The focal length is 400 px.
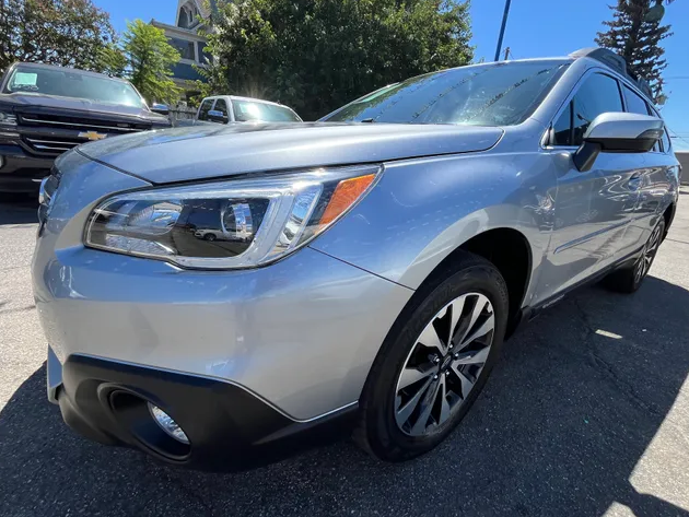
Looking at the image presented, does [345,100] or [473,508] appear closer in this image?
[473,508]

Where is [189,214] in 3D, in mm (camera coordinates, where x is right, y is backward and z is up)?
(-413, -1067, 117)

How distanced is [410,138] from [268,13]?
13.0 m

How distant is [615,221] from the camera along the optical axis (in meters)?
2.43

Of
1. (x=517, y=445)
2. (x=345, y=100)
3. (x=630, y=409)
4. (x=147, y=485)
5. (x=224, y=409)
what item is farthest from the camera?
(x=345, y=100)

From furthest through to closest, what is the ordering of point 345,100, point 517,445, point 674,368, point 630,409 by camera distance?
1. point 345,100
2. point 674,368
3. point 630,409
4. point 517,445

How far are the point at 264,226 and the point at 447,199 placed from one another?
621 millimetres

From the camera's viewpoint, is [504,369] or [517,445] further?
[504,369]

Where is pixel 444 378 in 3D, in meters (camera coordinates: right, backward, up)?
(0.40, -1.61, -0.48)

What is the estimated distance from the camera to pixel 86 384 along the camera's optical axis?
1.09 meters

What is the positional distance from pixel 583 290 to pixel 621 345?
3.78 feet

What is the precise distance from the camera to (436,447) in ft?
5.56

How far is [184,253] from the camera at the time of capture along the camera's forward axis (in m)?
1.03

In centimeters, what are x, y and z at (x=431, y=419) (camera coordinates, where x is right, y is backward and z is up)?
(35, -163, -65)

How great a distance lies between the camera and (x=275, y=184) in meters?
1.10

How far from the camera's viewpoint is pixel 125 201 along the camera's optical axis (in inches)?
43.8

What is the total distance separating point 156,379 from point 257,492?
687 mm

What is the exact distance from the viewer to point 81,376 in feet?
3.56

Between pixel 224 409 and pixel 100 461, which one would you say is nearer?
pixel 224 409

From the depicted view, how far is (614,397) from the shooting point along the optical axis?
7.10 feet

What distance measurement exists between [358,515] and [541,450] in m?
0.88

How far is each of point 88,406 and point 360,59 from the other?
39.7 ft

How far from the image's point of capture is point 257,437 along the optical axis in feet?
3.57
